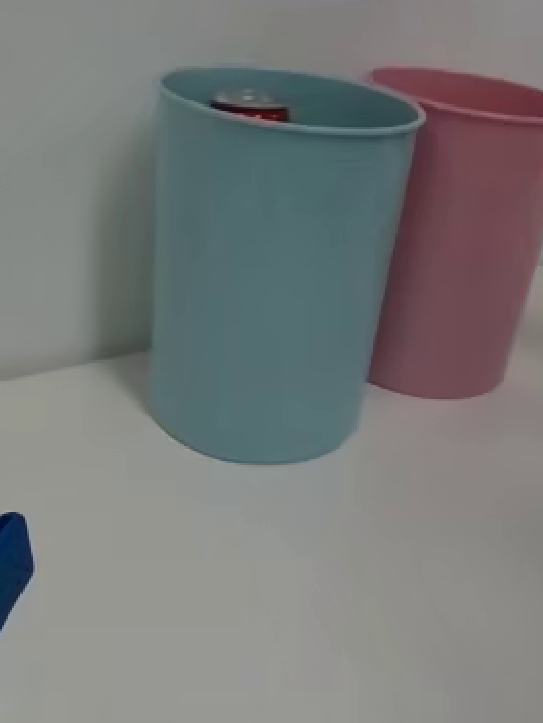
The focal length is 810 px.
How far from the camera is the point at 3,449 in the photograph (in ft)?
1.605

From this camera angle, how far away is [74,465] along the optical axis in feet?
1.579

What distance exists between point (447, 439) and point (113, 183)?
28.4cm

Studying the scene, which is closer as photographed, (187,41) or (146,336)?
(187,41)

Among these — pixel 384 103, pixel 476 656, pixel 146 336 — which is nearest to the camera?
pixel 476 656

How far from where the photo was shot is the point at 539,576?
1.395ft

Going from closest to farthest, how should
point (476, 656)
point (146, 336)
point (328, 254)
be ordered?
point (476, 656) < point (328, 254) < point (146, 336)

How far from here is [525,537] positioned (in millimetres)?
455

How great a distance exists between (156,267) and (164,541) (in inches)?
6.32

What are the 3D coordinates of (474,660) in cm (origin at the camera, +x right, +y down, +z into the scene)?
(9.3, 13.7, 37.3)

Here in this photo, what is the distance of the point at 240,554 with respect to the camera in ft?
1.401

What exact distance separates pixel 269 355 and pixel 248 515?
0.294ft

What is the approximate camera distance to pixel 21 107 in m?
0.497

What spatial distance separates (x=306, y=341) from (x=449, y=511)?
13.1cm

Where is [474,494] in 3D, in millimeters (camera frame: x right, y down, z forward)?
(123, 81, 487)

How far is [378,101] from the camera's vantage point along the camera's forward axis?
51.9 centimetres

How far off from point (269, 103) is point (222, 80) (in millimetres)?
40

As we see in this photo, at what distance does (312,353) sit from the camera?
469 millimetres

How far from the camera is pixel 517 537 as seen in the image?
0.454 m

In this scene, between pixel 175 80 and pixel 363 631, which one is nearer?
pixel 363 631

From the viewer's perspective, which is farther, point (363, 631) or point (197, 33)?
point (197, 33)

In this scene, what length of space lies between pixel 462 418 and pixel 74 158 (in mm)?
317

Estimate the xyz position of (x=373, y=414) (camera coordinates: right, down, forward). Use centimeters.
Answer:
(7.2, 3.7, 56.4)
